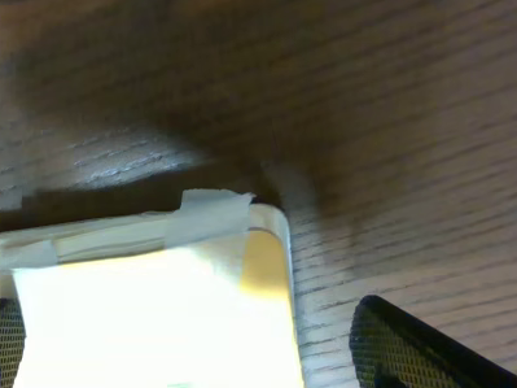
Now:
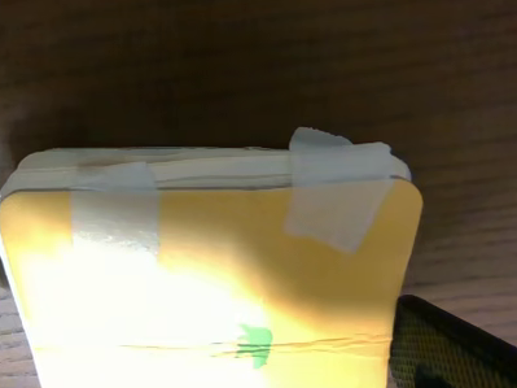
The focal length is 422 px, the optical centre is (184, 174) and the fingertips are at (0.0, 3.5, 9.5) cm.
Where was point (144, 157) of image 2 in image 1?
[54, 234]
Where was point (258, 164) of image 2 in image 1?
[142, 230]
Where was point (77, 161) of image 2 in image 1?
[1, 245]
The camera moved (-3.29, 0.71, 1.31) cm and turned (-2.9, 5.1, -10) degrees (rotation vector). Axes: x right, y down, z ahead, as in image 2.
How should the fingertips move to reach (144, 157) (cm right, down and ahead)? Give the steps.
Same point in image 1: (54, 234)
Lens distortion: small
Without the rotation = (54, 234) rotated by (2.9, -5.1, 10) degrees = (6, 187)
Parallax in x = 6 − 144 = -138 px
Pixels from centre = 6 − 184 = -178 px
Depth = (focal length × move right − pixels from centre × move ahead) ÷ parallax = (422 × (-3.29) − (-178) × 1.31) ÷ (-138) = (-1388.38 − (-233.18)) ÷ (-138) = -1155.2 ÷ (-138) = 8.4 cm
Right of the camera = (x − centre x) × depth ÷ focal length = (144 − 184) × 8.4 ÷ 422 = -0.8 cm
Down from the camera = (y − centre y) × depth ÷ focal length = (157 − 174) × 8.4 ÷ 422 = -0.3 cm
From the fingertips = (right, down, depth) − fingertips = (-0.8, -0.3, 8.4) − (0.0, 3.5, 9.5) = (-0.8, -3.8, -1.1) cm
Between the fingers? no
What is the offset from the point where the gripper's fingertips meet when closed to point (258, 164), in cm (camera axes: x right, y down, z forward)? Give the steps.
Same point in image 1: (142, 230)
Lens distortion: small
Without the rotation = (142, 230) rotated by (2.9, -5.1, 10) degrees = (97, 198)
Parallax in x = 97 − 258 = -161 px
Pixels from centre = 97 − 184 = -87 px
Depth = (focal length × move right − pixels from centre × move ahead) ÷ parallax = (422 × (-3.29) − (-87) × 1.31) ÷ (-161) = (-1388.38 − (-113.97)) ÷ (-161) = -1274.41 ÷ (-161) = 7.9 cm
Right of the camera = (x − centre x) × depth ÷ focal length = (258 − 184) × 7.9 ÷ 422 = 1.4 cm
Down from the camera = (y − centre y) × depth ÷ focal length = (164 − 174) × 7.9 ÷ 422 = -0.2 cm
From the fingertips = (right, down, depth) − fingertips = (1.4, -0.2, 7.9) − (0.0, 3.5, 9.5) = (1.4, -3.7, -1.6) cm
Between the fingers? no
